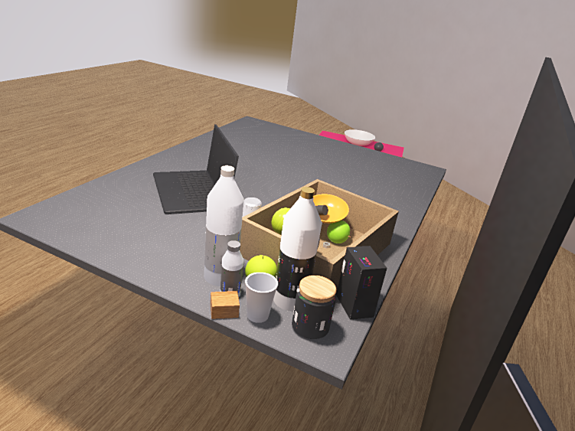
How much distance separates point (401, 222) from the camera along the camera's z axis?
1.60 metres

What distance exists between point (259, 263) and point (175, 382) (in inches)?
35.26

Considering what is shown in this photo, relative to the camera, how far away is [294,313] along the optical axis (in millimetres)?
1047

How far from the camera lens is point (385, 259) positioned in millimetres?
1378

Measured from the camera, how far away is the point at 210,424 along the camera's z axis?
5.369ft

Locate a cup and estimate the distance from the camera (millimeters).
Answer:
(259, 299), 1026 millimeters

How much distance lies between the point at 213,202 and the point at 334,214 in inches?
19.08

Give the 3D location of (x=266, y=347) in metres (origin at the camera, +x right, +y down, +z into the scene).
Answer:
(-0.046, 0.295, 1.016)

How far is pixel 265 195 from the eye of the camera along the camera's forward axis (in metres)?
1.66

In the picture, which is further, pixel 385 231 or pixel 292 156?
pixel 292 156

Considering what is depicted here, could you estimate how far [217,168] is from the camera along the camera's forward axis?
163.1 cm

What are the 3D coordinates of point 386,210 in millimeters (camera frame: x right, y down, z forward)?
(306, -17, 1416)

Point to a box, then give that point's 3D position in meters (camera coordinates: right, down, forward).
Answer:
[361,282], at (0.171, 0.155, 1.065)

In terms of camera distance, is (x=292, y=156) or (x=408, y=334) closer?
(x=292, y=156)

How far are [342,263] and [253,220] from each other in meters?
0.29

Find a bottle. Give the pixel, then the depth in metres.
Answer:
(232, 269), 1.085 metres

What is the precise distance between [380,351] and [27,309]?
62.55 inches

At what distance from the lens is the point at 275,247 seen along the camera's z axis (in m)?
1.21

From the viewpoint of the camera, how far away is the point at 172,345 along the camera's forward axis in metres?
1.94

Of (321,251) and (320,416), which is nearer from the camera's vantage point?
(321,251)
